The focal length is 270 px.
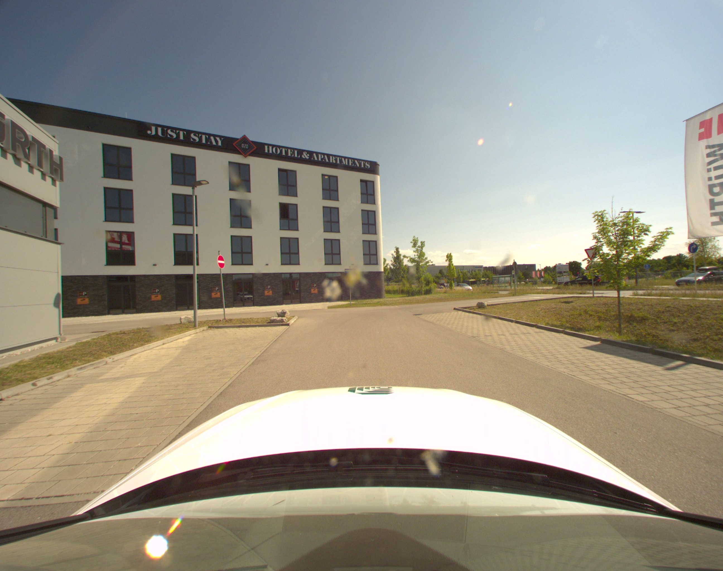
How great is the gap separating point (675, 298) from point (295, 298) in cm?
2465

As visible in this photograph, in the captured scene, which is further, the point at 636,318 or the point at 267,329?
the point at 636,318

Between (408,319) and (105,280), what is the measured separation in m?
22.2

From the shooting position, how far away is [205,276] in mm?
22184

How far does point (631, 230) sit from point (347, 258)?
2102 centimetres

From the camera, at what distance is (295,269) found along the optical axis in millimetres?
25203

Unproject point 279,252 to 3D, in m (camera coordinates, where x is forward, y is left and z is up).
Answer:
(24.63, 7.95, 2.83)

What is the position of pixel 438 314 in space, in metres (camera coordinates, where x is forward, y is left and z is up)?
(13.64, -3.60, -1.53)

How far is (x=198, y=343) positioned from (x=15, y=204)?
2188cm

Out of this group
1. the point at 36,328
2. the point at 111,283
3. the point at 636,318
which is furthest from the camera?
the point at 111,283

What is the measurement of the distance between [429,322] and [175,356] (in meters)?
8.59

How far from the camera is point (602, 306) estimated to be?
13493 millimetres

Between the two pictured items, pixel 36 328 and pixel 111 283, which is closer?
pixel 36 328

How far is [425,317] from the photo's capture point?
12.9 m

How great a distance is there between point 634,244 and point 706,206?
6.79ft

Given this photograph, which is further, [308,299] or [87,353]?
[308,299]

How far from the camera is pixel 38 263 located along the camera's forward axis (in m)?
7.99

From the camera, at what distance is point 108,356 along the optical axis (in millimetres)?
6172

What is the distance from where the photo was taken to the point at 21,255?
7.40 metres

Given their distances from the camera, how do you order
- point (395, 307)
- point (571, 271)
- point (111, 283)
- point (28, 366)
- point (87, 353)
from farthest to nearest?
point (571, 271) > point (111, 283) > point (395, 307) > point (87, 353) > point (28, 366)

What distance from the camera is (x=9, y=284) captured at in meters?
7.00

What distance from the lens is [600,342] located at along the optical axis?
21.5 feet

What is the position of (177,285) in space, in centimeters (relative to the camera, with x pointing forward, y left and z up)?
(2172, 1521, -11)
